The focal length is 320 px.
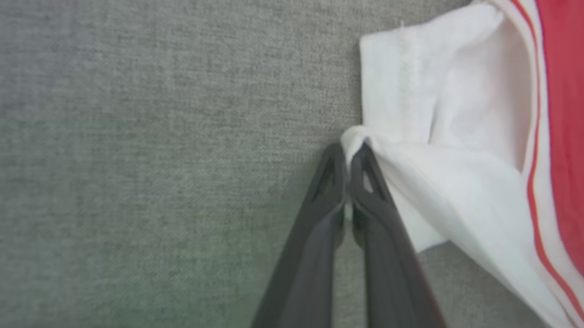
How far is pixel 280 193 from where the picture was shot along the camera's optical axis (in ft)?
0.336

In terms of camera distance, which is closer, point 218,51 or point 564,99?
point 218,51

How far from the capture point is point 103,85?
89 millimetres

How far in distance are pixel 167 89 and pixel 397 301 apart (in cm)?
7.8

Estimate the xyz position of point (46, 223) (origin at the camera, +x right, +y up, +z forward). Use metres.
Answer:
(-0.063, -0.015, 0.091)

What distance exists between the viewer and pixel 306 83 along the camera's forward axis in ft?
0.327

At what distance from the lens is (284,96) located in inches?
3.89

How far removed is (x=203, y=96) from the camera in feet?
0.309

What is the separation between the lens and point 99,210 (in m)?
0.093

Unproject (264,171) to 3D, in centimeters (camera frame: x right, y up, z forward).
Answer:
(-0.8, -0.2, 10.0)

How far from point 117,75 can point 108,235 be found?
0.043 meters

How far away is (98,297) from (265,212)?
49 millimetres

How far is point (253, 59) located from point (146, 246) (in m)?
0.061

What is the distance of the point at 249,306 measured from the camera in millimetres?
105

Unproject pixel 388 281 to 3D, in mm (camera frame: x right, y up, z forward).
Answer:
(19, -23, 63)

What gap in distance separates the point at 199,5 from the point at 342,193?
0.220 feet

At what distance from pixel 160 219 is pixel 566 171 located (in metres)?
0.159

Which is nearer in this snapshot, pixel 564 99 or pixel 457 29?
pixel 457 29

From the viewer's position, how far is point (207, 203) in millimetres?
98

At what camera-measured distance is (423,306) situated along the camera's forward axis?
2.26 inches
